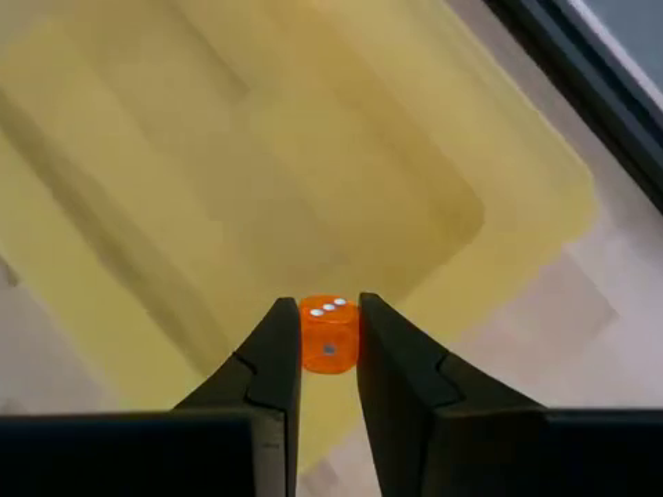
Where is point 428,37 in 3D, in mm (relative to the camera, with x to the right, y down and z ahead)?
(50, -110, 239)

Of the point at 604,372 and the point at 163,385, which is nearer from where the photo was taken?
the point at 163,385

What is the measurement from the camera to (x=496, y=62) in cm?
24.3

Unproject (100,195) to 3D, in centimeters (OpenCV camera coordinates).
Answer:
(-11.8, -2.7, 22.0)

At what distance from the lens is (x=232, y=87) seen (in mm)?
229

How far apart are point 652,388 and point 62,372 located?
11.87 inches

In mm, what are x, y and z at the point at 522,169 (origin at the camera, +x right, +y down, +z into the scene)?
(98, -41, 242)

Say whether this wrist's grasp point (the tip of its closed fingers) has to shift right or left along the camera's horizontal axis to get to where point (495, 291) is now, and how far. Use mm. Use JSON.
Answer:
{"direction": "right", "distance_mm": 82}

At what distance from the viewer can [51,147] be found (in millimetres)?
218

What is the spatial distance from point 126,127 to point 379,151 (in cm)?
13.0

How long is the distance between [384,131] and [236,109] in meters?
0.077

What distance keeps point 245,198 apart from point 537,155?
15.4 cm

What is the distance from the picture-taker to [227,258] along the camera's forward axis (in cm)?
22.6

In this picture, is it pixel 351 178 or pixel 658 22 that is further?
pixel 658 22

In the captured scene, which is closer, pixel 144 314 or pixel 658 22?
pixel 144 314

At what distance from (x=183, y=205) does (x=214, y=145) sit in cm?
3.5

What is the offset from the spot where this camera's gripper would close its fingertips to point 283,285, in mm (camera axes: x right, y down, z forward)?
(-26, 0, 119)

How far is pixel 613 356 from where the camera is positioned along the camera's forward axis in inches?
9.56

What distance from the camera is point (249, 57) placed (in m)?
0.230

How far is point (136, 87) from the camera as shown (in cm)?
22.4

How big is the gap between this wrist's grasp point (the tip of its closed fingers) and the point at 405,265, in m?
0.131

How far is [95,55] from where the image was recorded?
0.727ft

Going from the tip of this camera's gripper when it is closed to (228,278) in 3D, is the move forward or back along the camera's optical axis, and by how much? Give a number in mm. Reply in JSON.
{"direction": "forward", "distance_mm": 116}

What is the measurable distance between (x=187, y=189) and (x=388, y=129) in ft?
0.355

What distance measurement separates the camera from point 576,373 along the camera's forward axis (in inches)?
9.48
